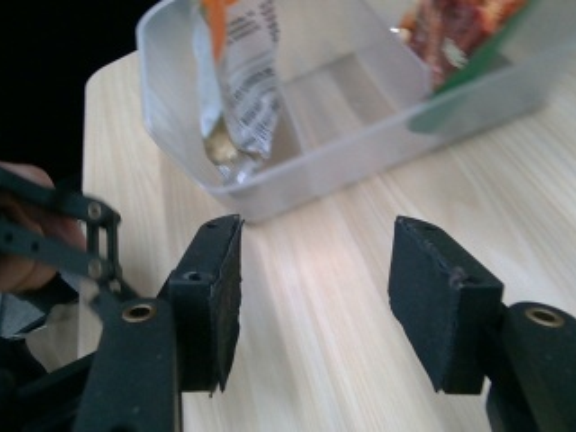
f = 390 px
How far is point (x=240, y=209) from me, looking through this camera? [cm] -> 23.6 centimetres
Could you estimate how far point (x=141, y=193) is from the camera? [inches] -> 12.1 inches
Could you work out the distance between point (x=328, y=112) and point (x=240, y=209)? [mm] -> 111 millimetres
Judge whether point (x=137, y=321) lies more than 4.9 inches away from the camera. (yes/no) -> No
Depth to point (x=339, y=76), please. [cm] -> 31.1 centimetres
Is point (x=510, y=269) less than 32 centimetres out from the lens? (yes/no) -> Yes
